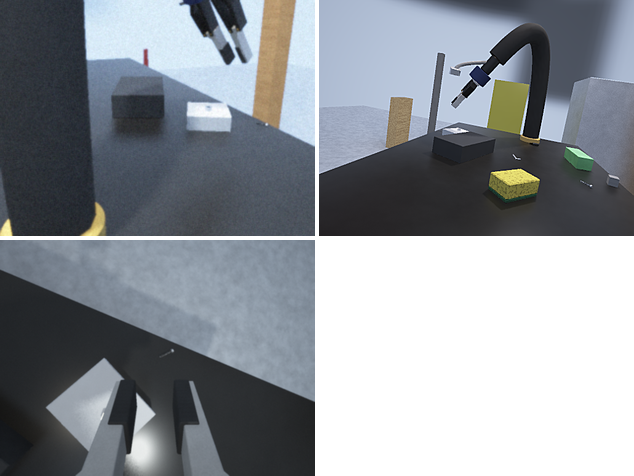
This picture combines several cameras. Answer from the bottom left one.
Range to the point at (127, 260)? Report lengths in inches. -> Around 40.5 inches.
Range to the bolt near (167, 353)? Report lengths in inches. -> Around 9.4 inches.
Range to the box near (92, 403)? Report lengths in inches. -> Around 7.7 inches.
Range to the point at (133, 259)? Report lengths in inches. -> Around 40.8 inches.
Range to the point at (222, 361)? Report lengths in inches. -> Around 43.1 inches.
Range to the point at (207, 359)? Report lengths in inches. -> Around 9.9 inches.
